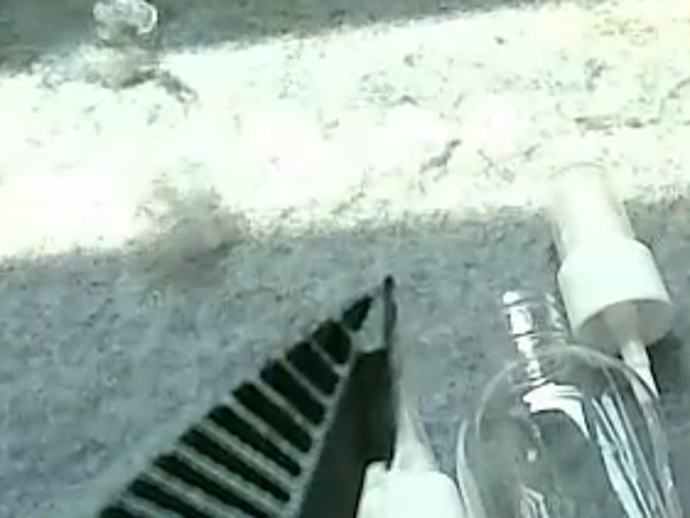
I'd like the distance from the camera to pixel (583, 3).

30.7 cm

Has pixel (65, 401) got more than 20 cm of space between it and the camera? Reply YES or NO.

YES

How much is the distance from pixel (359, 214) to pixel (448, 364)?

4.8 cm

Judging from the image, how far is pixel (583, 3) from pixel (502, 394)?

12.5 cm

